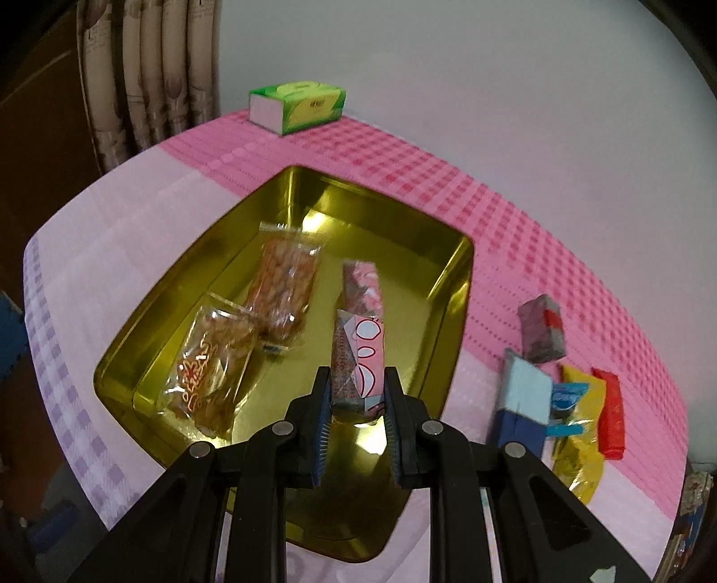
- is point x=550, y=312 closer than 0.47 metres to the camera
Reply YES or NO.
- YES
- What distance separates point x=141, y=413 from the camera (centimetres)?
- 13.4 centimetres
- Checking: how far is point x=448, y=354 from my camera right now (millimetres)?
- 160 millimetres
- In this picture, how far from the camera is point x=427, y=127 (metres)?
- 0.375 metres
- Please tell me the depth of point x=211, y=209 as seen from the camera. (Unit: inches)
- 9.5 inches
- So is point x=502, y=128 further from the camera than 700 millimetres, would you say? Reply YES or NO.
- NO
